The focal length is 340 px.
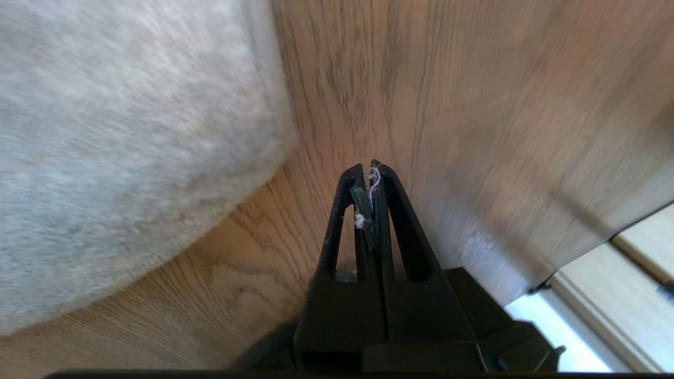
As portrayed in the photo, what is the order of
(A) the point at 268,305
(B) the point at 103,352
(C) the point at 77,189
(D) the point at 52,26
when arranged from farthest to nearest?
(A) the point at 268,305, (B) the point at 103,352, (C) the point at 77,189, (D) the point at 52,26

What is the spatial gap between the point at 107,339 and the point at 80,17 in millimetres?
337

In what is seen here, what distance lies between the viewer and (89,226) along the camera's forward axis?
0.692ft

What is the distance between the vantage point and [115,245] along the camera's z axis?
228 millimetres

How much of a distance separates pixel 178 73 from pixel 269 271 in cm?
29.2

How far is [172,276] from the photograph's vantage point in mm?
345

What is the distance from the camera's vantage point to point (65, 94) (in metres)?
0.168

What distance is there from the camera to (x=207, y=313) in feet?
1.369

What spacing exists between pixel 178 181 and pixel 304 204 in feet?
0.558

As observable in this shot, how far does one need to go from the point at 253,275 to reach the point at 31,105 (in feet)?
0.930

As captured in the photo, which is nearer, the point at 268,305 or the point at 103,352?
the point at 103,352

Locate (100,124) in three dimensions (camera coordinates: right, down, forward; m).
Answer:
(-0.124, -0.037, 0.179)

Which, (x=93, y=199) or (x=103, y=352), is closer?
(x=93, y=199)

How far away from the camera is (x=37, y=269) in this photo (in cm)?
22.0

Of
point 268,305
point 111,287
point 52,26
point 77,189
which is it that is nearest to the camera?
point 52,26

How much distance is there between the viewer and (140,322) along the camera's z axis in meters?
0.367

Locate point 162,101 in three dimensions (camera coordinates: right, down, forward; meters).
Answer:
(-0.092, -0.049, 0.179)

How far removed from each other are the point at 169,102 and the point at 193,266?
0.708 ft

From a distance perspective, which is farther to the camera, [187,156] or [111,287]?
[111,287]

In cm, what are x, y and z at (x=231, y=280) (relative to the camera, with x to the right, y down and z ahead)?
(-12.2, 9.9, 39.5)

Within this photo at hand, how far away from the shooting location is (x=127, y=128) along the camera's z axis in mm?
182

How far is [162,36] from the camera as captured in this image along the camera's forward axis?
165 millimetres

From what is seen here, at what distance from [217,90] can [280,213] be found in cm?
19.0
